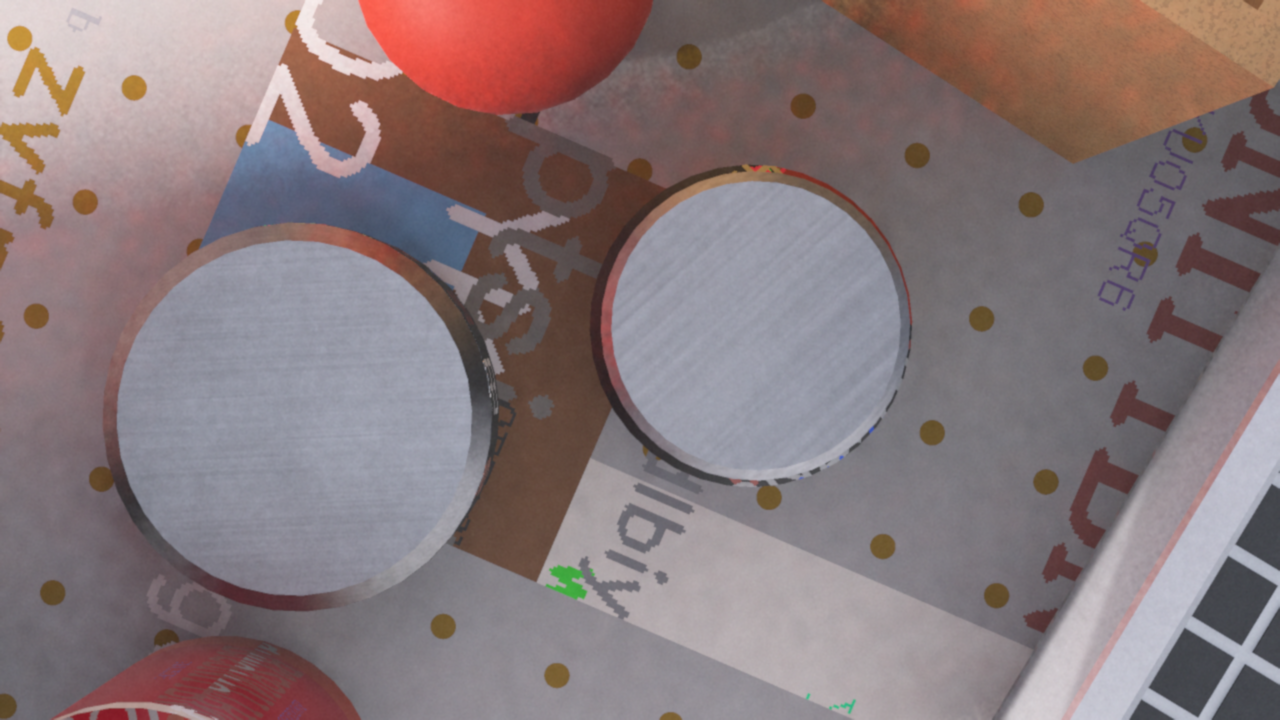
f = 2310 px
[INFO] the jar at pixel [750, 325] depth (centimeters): 43
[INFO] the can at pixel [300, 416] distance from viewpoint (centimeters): 50
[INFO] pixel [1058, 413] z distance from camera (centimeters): 54
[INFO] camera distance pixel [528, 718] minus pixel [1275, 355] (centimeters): 20
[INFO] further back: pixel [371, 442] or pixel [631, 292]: pixel [371, 442]
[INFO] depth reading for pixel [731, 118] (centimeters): 54
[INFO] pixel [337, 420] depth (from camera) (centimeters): 50
